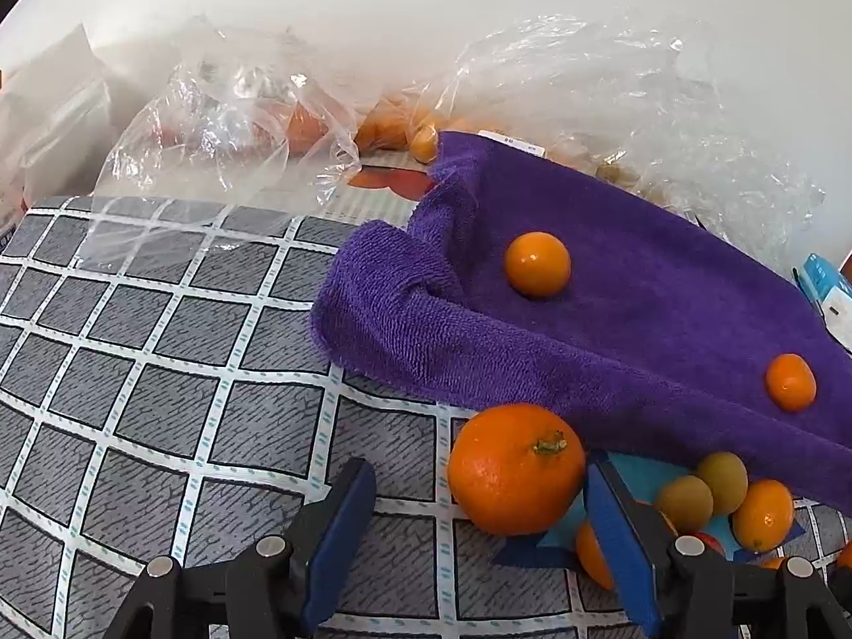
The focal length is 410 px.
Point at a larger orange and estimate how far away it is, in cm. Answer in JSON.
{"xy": [517, 462], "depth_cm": 10.8}
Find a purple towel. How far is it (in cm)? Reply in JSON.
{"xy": [659, 340], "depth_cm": 21.5}
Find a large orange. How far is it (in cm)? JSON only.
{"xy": [762, 521], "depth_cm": 13.2}
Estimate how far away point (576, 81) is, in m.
0.30
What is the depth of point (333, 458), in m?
0.12
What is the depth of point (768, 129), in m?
0.34
